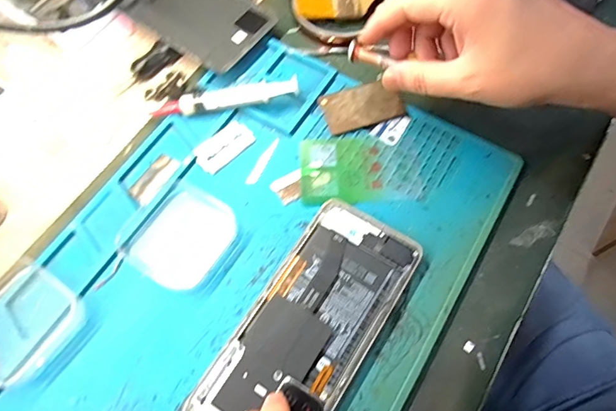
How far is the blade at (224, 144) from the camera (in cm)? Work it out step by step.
Edge pixels: (199, 165), (248, 128)
Real size ≈ 4.6 cm
Size in the image = √((248 − 199)² + (165 − 128)²) = 61 px
Focal length ≈ 430 px
Depth = focal length × real size / size in the image = 430 × 4.6 / 61 = 32.4 cm
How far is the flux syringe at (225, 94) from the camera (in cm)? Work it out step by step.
Edge pixels: (151, 112), (299, 87)
Real size ≈ 11.3 cm
Size in the image = √((299 − 151)² + (112 − 87)²) = 150 px
Depth = focal length × real size / size in the image = 430 × 11.3 / 150 = 32.4 cm
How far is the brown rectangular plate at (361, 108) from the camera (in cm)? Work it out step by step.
Edge pixels: (324, 118), (400, 97)
Real size ≈ 6.1 cm
Size in the image = √((400 − 324)² + (118 − 97)²) = 79 px
Depth = focal length × real size / size in the image = 430 × 6.1 / 79 = 33.2 cm
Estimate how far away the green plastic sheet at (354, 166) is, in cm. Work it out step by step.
Edge pixels: (300, 172), (419, 167)
Real size ≈ 8.6 cm
Size in the image = √((419 − 300)² + (172 − 167)²) = 119 px
Depth = focal length × real size / size in the image = 430 × 8.6 / 119 = 31.1 cm
